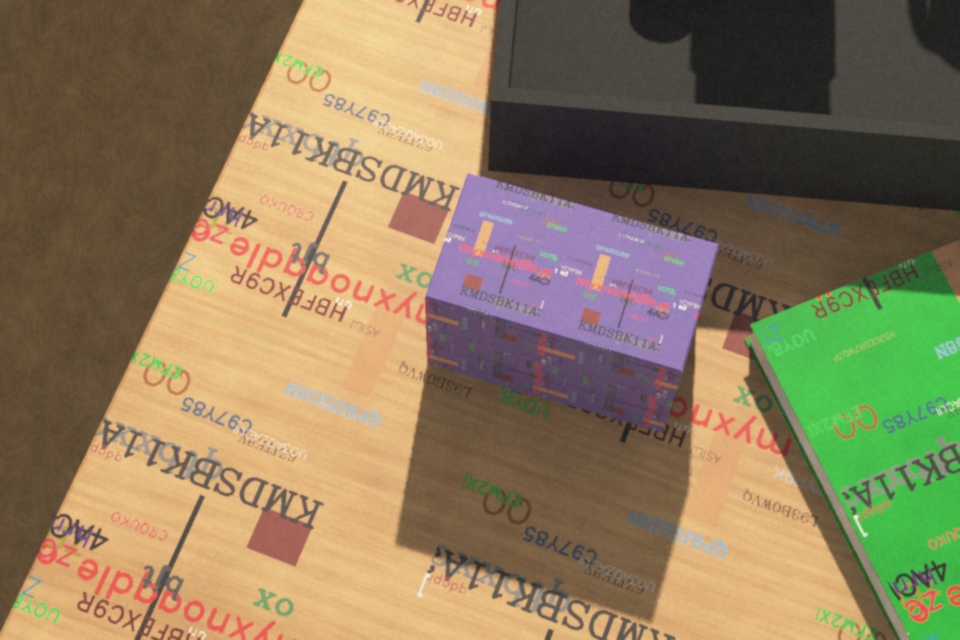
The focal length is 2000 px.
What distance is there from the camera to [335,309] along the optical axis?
0.96m

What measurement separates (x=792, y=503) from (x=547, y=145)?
8.01 inches

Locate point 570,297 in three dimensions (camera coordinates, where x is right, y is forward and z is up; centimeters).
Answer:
(3.9, 86.8, 1.0)

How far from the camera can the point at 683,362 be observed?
858 millimetres

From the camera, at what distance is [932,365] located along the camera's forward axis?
3.045 feet

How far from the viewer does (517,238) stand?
878 mm

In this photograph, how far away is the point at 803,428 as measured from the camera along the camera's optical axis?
916 mm

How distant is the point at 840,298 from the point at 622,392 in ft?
0.39

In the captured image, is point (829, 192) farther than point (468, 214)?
Yes

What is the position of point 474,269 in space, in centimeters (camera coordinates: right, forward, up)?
(-0.2, 87.2, 2.2)

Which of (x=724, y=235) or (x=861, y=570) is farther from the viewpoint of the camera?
(x=724, y=235)

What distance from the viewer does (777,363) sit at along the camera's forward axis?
928mm

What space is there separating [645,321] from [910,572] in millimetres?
167

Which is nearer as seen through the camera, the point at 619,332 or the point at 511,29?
the point at 619,332

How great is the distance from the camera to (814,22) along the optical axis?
1.01m

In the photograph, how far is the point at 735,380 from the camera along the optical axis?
0.95 metres

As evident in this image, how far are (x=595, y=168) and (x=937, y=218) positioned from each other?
16.9cm

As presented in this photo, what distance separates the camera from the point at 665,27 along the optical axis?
3.313 ft

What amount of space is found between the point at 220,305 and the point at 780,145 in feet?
0.90

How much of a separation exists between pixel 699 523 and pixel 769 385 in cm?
7.6

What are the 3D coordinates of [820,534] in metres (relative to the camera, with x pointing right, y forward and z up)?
(0.156, 0.920, -0.098)
